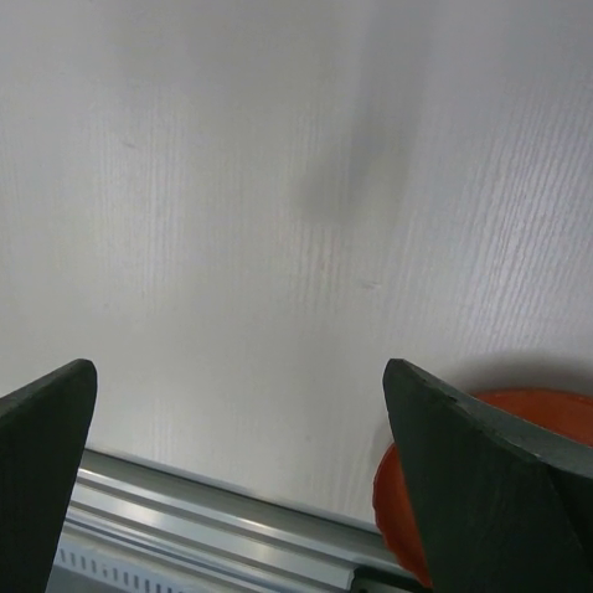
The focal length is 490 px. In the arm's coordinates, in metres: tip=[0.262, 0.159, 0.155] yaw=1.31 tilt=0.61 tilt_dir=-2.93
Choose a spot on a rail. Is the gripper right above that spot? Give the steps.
Rail: pixel (226, 500)
Going straight down, the gripper lands at: (317, 257)
Error right in the picture ~ -0.060 m
Error up in the picture ~ -0.200 m
Picture right, in the arm's axes = (cos(yaw), sin(yaw)) = (cos(1.31), sin(1.31)) = (0.258, 0.966)
Picture up, in the arm's axes = (-sin(yaw), cos(yaw)) = (-0.966, 0.258)
Move = error right * picture right + error up * picture up = -0.060 * (0.258, 0.966) + (-0.200) * (-0.966, 0.258) = (0.178, -0.110) m
Goal = tip + move = (0.262, 0.159) + (0.178, -0.110) = (0.440, 0.049) m
Distance to move = sqrt(0.178**2 + (-0.110)**2) = 0.209 m
Lined up (within 0.02 m)? 0.209 >= 0.02, so no
